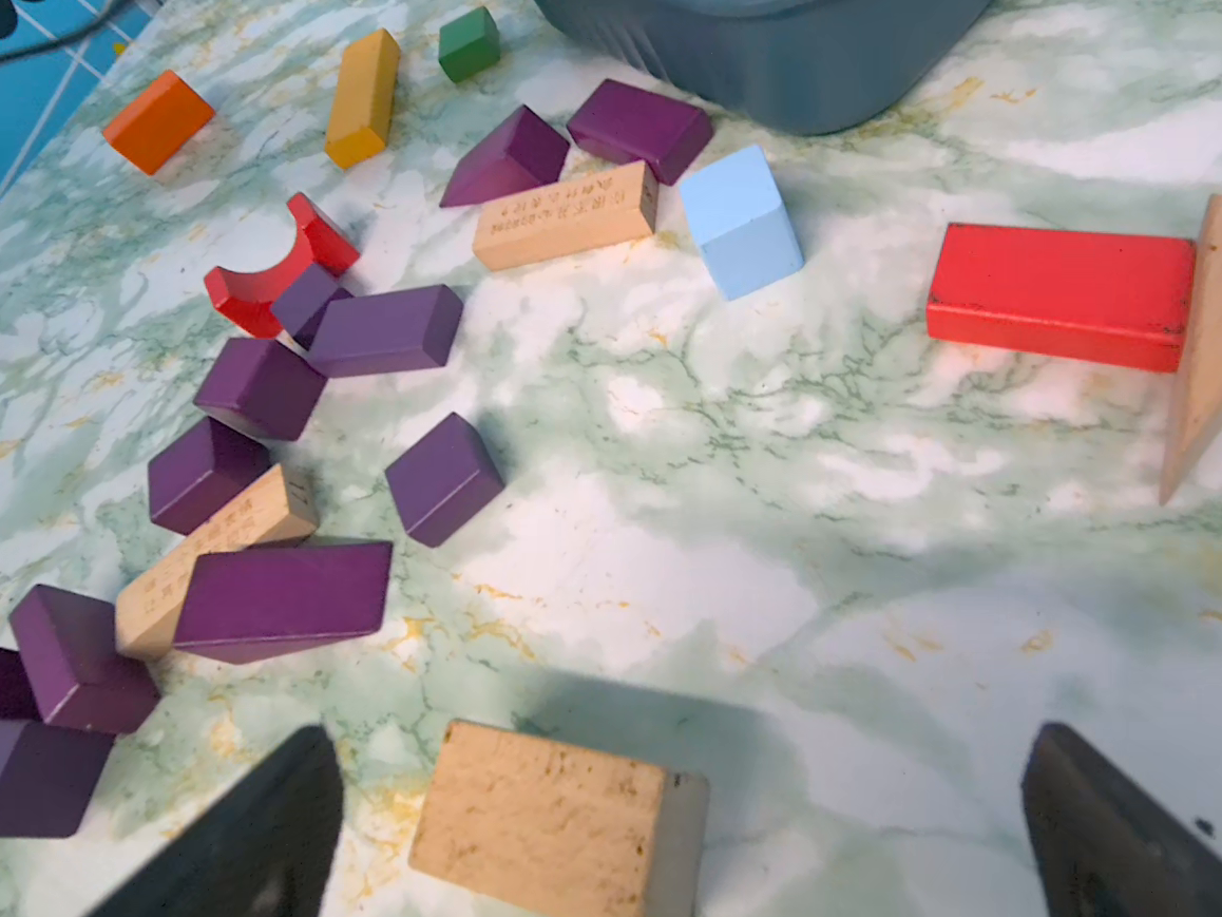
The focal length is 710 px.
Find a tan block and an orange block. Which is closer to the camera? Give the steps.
Tan block: pixel (550, 827), depth ≈ 15.1 cm
Orange block: pixel (156, 122), depth ≈ 45.7 cm
Compare the depths: 15.1 < 45.7
Answer: tan block
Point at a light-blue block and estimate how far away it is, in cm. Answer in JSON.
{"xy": [739, 218], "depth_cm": 21.8}
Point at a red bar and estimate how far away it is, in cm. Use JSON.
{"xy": [1056, 294], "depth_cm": 18.6}
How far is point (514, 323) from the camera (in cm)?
27.3
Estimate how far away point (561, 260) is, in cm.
28.1
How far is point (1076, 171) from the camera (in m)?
0.220
